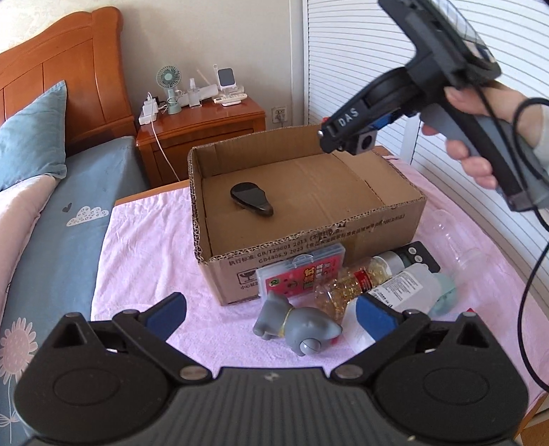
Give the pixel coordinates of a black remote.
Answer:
(421, 256)

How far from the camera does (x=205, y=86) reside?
1099 mm

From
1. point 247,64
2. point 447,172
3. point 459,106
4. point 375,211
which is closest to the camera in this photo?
point 459,106

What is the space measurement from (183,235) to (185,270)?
0.064 meters

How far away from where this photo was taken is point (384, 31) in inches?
23.47

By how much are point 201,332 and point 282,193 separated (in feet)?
0.744

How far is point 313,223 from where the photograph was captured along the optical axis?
1.076ft

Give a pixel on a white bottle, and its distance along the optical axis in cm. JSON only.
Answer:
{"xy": [405, 284], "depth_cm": 20.1}

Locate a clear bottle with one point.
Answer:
(458,242)

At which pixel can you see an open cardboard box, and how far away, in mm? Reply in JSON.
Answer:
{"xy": [387, 227], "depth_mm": 265}

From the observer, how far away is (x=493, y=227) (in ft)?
1.465

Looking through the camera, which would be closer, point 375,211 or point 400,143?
point 375,211

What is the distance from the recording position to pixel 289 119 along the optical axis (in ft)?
4.532

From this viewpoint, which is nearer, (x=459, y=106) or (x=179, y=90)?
(x=459, y=106)

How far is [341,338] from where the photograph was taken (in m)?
0.233

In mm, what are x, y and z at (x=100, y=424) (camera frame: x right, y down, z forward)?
(-37, 42, 34)

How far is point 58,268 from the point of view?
413 millimetres

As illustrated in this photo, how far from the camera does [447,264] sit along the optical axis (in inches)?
11.23

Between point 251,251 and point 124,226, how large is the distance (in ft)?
0.873

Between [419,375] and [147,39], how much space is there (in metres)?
1.320

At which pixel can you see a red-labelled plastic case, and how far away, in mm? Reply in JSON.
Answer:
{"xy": [303, 274], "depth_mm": 247}

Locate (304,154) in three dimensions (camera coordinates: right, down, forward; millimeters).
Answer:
(54, -124, 463)
